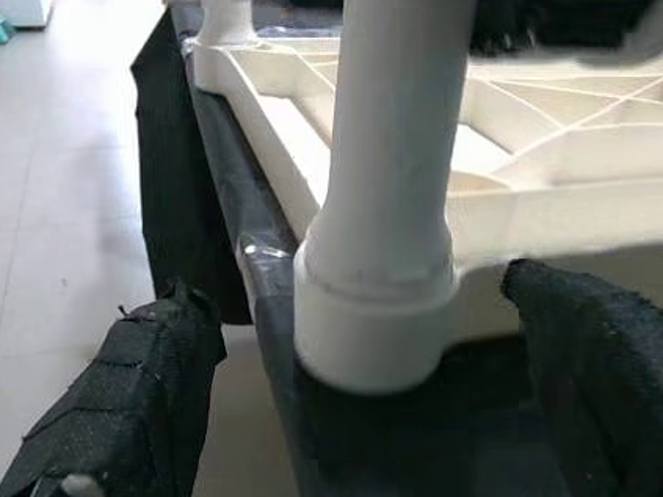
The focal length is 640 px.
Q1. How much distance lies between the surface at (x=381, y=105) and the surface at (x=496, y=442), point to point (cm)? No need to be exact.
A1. roughly 10 centimetres

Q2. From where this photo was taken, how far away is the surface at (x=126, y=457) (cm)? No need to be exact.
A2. 7 centimetres from the camera.

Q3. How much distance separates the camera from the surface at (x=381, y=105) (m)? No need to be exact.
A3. 0.16 metres from the camera.

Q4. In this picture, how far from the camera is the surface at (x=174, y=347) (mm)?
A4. Its depth is about 83 millimetres.

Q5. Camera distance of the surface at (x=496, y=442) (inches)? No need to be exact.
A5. I'd estimate 7 inches.

